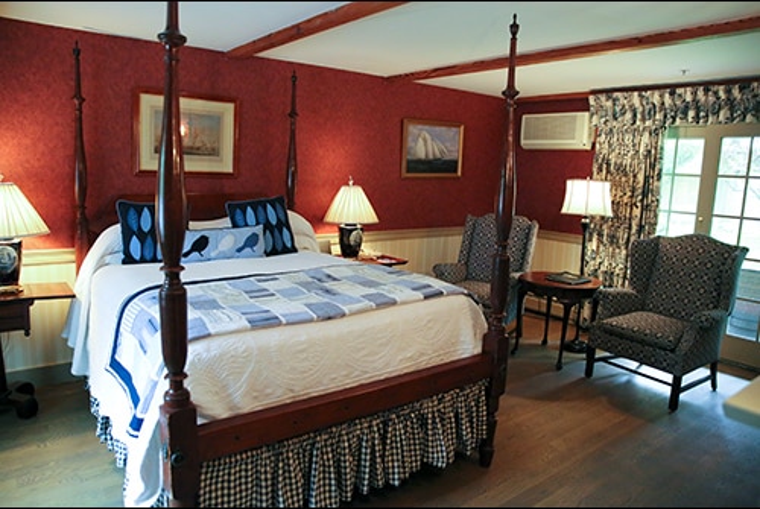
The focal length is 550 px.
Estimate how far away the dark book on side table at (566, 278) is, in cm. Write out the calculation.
Opposite edges: (547, 274), (589, 282)
Actual size ≈ 33.1 cm
Apparent size = √((589 - 547)² + (282 - 274)²) = 43 px
Distance = focal length · actual size / apparent size = 550 · 33.1 / 43 = 423.4 cm
